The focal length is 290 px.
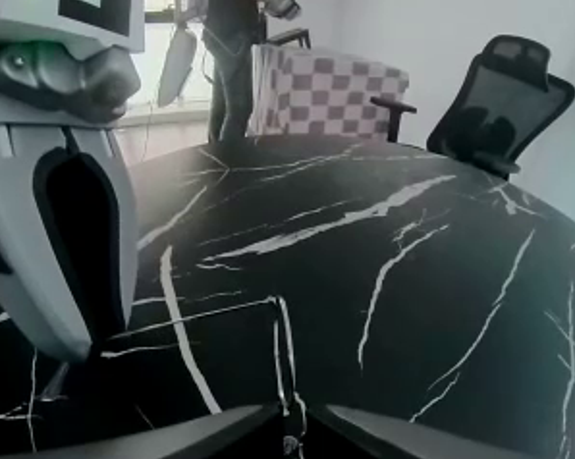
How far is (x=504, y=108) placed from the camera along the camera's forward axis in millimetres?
1066

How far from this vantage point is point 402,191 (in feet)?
1.12

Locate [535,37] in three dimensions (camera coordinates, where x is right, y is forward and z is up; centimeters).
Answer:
(125.4, 108.0, 104.2)

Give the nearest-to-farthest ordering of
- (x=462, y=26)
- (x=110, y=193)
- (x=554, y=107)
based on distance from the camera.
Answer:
(x=110, y=193)
(x=554, y=107)
(x=462, y=26)

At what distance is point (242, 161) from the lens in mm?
365

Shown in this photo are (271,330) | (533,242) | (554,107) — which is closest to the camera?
(271,330)

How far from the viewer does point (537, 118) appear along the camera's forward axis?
94.5cm

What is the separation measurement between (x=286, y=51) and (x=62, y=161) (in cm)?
128.9

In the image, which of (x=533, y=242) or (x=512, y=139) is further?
(x=512, y=139)

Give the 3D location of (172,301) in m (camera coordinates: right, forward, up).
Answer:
(-0.076, 0.180, -0.046)

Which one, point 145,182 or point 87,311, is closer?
point 87,311

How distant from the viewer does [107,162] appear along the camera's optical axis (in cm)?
14.4

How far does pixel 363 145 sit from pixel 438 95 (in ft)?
5.60

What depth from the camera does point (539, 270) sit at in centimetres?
24.7

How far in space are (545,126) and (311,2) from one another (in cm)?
240.0

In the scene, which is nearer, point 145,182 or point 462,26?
point 145,182

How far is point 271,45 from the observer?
138.7 centimetres

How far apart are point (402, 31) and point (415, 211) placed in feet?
7.42

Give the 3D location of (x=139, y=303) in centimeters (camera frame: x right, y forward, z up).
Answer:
(-9.8, 17.6, -4.7)

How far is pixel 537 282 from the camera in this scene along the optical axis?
0.759ft

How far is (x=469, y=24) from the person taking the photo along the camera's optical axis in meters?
1.40

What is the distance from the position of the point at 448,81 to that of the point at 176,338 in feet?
6.89

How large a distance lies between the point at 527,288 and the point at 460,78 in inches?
73.33
